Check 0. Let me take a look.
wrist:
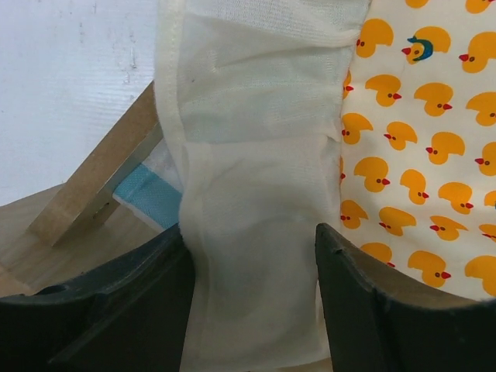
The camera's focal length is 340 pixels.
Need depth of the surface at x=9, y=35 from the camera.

23.8 centimetres

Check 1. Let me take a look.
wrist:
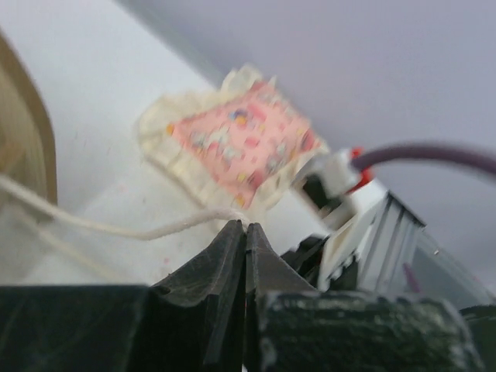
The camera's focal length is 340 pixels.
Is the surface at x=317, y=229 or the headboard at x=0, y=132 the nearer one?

the headboard at x=0, y=132

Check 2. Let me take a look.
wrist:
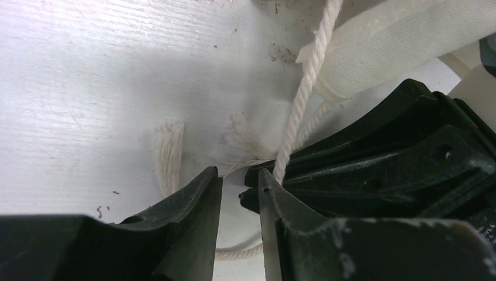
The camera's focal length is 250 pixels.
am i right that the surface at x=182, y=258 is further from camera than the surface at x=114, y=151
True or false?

false

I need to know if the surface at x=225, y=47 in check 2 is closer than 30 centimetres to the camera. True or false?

true

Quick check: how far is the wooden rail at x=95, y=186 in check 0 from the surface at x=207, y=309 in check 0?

6.8 centimetres

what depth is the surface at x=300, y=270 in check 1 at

19.8 centimetres

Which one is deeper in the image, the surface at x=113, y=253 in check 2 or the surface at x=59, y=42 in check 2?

the surface at x=59, y=42 in check 2

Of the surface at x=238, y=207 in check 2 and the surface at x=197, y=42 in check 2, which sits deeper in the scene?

the surface at x=238, y=207 in check 2

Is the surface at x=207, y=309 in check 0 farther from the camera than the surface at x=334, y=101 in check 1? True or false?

false

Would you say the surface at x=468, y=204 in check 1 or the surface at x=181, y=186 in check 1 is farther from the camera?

the surface at x=468, y=204 in check 1

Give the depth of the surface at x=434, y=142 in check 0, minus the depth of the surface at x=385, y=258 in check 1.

-36.3 centimetres

